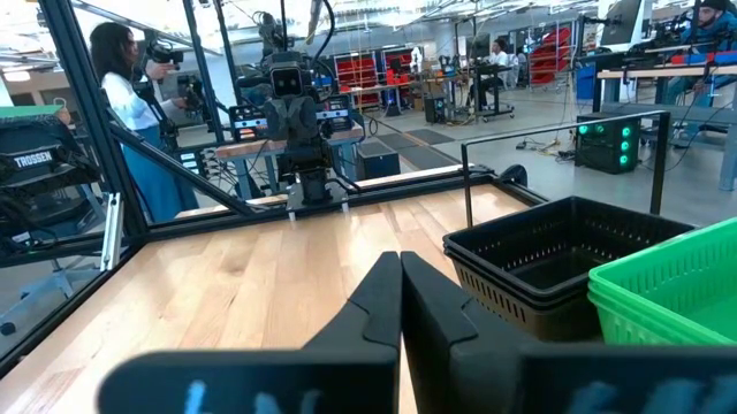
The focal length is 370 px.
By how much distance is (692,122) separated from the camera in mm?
2809

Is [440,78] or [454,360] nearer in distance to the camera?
[454,360]

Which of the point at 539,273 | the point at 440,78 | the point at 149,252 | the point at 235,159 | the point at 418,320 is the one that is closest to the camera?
the point at 418,320

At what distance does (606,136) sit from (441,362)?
3.897 meters

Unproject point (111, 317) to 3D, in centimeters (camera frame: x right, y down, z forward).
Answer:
(-34.2, 14.8, 49.0)

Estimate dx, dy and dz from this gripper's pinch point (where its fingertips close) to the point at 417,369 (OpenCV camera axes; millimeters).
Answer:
(1, 19, -23)

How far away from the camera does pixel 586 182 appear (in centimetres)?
315.0

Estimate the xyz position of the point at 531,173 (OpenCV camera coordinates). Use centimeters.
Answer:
(156.8, -32.2, 359.8)

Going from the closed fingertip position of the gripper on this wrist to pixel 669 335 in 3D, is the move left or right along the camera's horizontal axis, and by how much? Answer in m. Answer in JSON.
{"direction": "right", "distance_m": 0.135}

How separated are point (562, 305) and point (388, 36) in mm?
5339

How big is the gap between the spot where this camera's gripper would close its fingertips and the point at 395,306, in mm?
38

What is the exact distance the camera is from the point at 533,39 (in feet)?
16.545

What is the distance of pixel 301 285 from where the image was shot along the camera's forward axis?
0.498 metres

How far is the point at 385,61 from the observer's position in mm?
5135

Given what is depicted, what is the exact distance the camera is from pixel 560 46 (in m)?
5.038

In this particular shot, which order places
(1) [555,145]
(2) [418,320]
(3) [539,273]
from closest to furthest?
(2) [418,320] < (3) [539,273] < (1) [555,145]

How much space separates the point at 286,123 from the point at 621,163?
11.529 feet

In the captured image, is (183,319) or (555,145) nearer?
(183,319)

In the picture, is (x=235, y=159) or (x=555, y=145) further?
(x=555, y=145)

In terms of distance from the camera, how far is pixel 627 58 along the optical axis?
336.3 centimetres

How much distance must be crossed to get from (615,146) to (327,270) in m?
3.545

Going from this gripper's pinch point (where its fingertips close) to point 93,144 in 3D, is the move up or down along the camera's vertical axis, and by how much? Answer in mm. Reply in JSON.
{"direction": "up", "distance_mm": 131}

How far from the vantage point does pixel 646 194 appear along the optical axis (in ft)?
8.861

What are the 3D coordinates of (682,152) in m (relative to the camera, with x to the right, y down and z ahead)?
(2.660, -0.459, 3.136)

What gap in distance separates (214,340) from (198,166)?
1.891 m

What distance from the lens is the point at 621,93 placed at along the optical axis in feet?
11.348

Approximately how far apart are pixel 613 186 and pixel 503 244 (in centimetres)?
317.8
